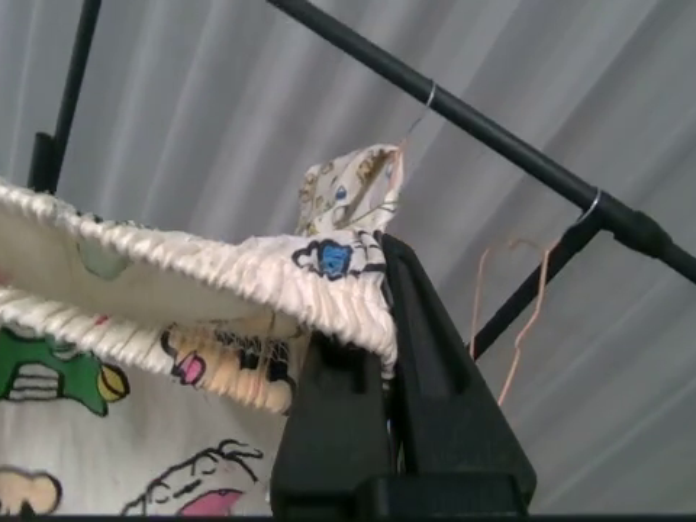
> What's the z-distance of the spot at pixel column 670, row 500 from the camera, in inches?
44.7
> Compute the norm of the vector from the spot at pixel column 416, row 170 to the spot at pixel column 209, row 193. Give it in inches.
24.7
> depth check: the spot at pixel column 179, row 203 beyond the spot at pixel column 521, row 422?
Yes
> What is the range offset of the spot at pixel column 209, row 193 behind the spot at pixel column 370, row 77, in inches?
11.4
